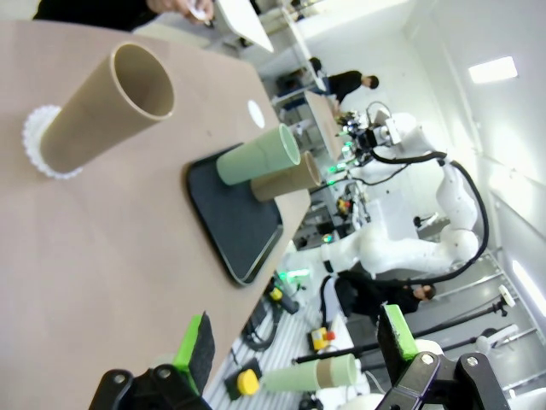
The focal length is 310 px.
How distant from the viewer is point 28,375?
19.3 centimetres

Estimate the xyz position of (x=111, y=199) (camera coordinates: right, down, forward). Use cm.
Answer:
(-21.1, -1.4, 36.8)

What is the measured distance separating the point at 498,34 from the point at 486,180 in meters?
2.198

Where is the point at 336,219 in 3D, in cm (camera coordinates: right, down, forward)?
(59.4, 8.6, 286.5)

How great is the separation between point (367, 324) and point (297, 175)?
303.8 cm

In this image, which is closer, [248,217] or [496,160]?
[248,217]

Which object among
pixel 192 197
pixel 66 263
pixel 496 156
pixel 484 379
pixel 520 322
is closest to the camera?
pixel 484 379

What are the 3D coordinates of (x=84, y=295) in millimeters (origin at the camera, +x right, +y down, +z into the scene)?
(-208, 94, 290)

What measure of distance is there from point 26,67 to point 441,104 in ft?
16.676

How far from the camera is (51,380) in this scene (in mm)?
213

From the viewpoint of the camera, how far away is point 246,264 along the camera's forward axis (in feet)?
2.052

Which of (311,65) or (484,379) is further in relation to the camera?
(311,65)

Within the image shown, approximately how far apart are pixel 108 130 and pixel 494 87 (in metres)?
3.826

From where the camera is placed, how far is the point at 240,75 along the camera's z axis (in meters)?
0.955

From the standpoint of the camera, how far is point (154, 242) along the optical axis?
419 mm

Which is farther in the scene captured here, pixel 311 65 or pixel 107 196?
pixel 311 65

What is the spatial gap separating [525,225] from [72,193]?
4415 mm

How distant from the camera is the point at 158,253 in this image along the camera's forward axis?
1.376 ft

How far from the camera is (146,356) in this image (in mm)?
336

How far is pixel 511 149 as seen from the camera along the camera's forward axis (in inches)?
112.09

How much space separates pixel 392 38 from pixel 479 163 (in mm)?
2312

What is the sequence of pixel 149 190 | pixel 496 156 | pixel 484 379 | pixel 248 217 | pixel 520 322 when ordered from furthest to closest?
1. pixel 496 156
2. pixel 520 322
3. pixel 248 217
4. pixel 149 190
5. pixel 484 379

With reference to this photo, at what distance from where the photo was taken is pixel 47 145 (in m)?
0.270
